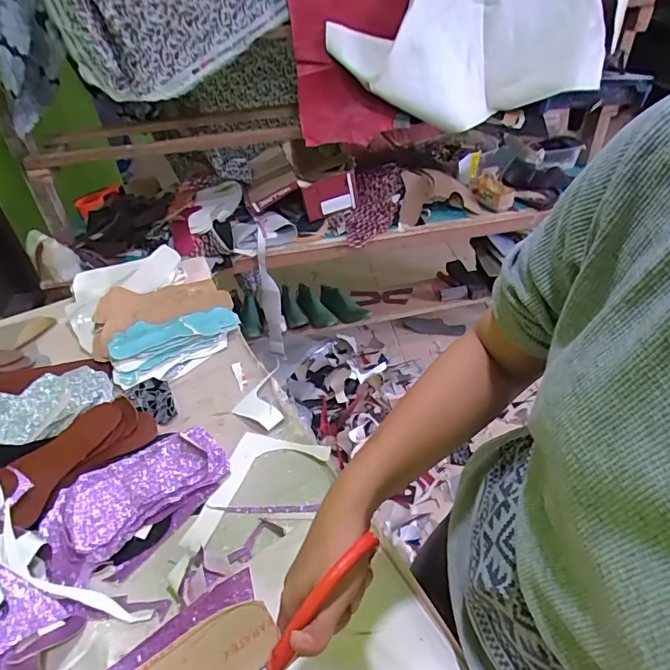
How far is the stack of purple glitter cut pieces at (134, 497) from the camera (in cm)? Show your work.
Opposite edges: (47, 570), (220, 447)
Physical size ≈ 25.0 cm
Size in pixels = √((220 - 47)² + (570 - 447)²) = 212 px
Focal length ≈ 490 px
Distance from the camera = focal length × physical size / size in pixels = 490 × 25.0 / 212 = 57.8 cm
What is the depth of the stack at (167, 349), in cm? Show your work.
Opposite edges: (108, 351), (240, 326)
Physical size ≈ 21.4 cm
Size in pixels = √((240 - 108)² + (351 - 326)²) = 134 px
Distance from the camera = focal length × physical size / size in pixels = 490 × 21.4 / 134 = 78.3 cm
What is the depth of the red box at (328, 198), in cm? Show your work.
Opposite edges: (303, 203), (355, 186)
Physical size ≈ 14.3 cm
Size in pixels = √((355 - 303)² + (203 - 186)²) = 55 px
Distance from the camera = focal length × physical size / size in pixels = 490 × 14.3 / 55 = 127.4 cm
